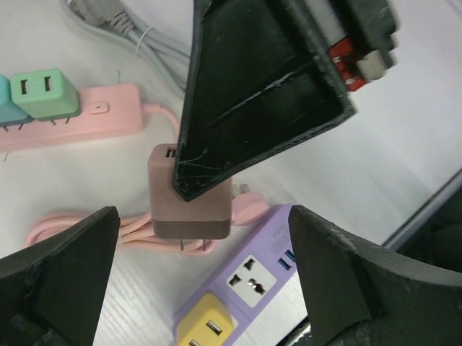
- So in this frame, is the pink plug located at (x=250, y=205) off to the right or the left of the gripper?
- Right
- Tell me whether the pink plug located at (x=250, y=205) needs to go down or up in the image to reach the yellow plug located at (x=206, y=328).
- Down
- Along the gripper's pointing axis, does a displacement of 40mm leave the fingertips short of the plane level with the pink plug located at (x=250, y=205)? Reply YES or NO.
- YES
